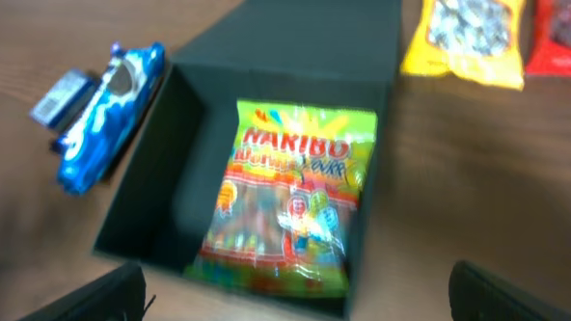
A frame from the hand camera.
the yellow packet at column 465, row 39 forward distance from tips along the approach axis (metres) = 0.270
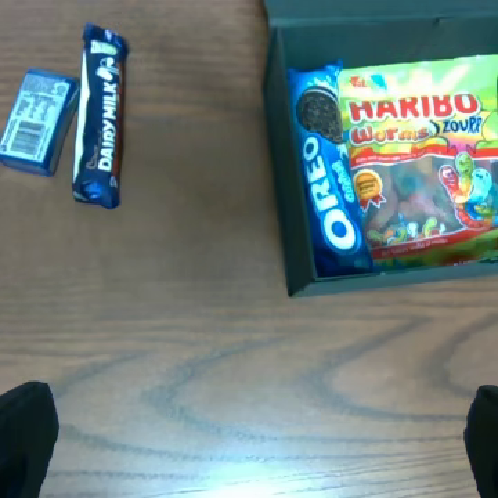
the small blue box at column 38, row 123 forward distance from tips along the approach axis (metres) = 0.274
